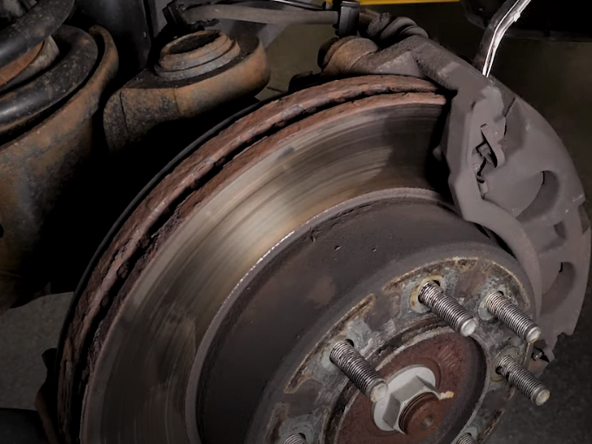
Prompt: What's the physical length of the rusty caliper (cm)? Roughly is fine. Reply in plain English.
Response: Estimated 24 cm.

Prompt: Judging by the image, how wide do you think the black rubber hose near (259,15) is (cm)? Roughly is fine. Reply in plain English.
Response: That'd be about 1 cm.

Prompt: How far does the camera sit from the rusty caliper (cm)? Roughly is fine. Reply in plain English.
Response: I'd say 81 cm.

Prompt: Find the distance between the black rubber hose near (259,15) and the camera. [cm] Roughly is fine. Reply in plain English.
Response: The camera is 87 cm from the black rubber hose near (259,15).

